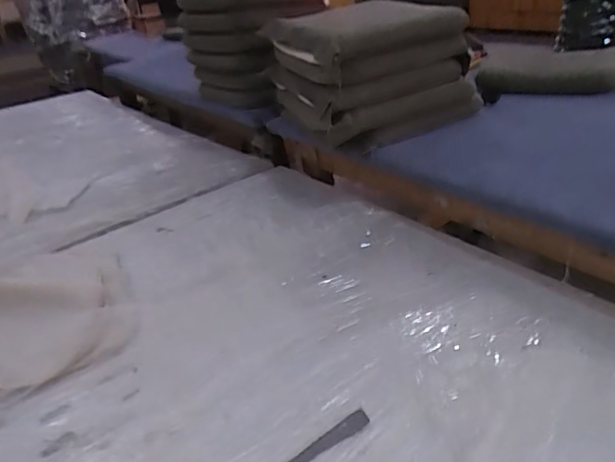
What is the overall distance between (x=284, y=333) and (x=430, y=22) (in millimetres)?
820

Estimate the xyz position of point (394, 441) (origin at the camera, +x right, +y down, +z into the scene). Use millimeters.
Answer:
(124, 298, 720)

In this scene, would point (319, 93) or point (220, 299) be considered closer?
point (220, 299)

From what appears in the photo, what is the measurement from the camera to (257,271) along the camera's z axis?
1135mm

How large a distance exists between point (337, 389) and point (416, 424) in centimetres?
14.2

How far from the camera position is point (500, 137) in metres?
1.218

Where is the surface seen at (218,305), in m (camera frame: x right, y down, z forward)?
(-0.177, 0.150, 1.047)

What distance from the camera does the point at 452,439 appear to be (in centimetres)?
70.2

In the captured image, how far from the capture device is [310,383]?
2.769 ft

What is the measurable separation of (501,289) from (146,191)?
1.134m

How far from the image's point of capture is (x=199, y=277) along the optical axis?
3.811ft

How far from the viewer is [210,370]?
0.906 m

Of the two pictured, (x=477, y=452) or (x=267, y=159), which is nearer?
(x=477, y=452)

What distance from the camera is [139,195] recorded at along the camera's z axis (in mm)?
1630

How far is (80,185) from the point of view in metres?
1.747

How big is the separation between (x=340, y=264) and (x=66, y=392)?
575mm

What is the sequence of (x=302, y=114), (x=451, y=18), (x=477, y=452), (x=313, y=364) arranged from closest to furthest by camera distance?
(x=477, y=452) < (x=313, y=364) < (x=451, y=18) < (x=302, y=114)

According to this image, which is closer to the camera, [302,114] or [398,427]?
[398,427]

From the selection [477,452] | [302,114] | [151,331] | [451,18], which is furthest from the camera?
[302,114]

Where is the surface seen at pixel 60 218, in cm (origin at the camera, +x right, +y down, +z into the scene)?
(-71.7, -3.6, 155.2)

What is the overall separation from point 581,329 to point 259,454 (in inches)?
22.30

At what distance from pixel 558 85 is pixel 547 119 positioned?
0.380 meters

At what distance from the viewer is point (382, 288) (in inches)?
40.66
